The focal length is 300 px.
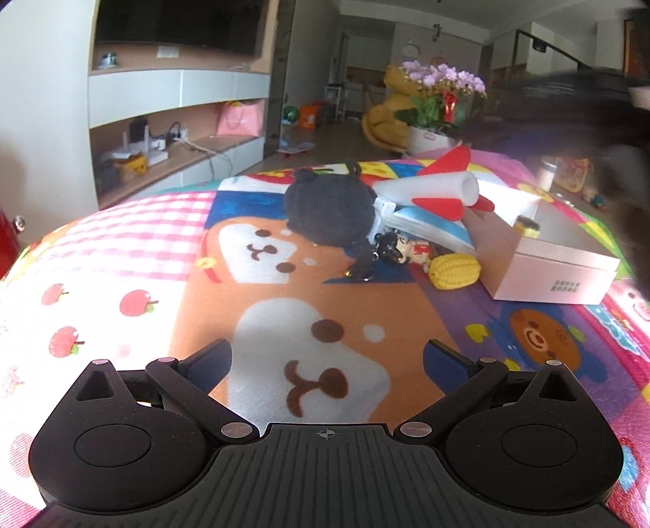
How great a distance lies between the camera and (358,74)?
16.272 feet

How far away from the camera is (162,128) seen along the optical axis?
150.1 cm

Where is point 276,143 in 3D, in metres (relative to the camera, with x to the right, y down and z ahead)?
(-0.450, -1.130, 2.590)

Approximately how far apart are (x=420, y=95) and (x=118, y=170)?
4.519 ft

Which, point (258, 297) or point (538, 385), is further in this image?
point (258, 297)

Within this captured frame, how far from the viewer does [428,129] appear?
1187 millimetres

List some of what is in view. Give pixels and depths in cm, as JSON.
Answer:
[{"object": "patterned play mat", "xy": [162, 276], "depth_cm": 22.7}, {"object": "yellow toy corn cob", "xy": [454, 271], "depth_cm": 24.8}, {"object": "pink box", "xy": [544, 267], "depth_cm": 23.5}, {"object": "black plush toy", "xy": [329, 211], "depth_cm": 27.2}, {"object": "blue-edged picture book", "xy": [427, 226], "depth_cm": 28.9}]

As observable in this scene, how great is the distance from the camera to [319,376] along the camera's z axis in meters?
0.174

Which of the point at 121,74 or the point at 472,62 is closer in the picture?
the point at 121,74

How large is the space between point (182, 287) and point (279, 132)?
269.8 cm

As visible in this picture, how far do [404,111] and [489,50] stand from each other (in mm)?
4569

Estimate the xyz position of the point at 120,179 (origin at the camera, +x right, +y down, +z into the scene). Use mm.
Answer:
(-881, -382, 1055)

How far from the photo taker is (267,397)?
15.6 centimetres

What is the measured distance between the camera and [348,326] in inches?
8.39

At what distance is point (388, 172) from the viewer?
53.6cm

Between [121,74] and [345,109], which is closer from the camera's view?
[121,74]

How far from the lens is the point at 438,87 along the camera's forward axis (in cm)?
107.7

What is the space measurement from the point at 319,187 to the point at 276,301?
114 mm
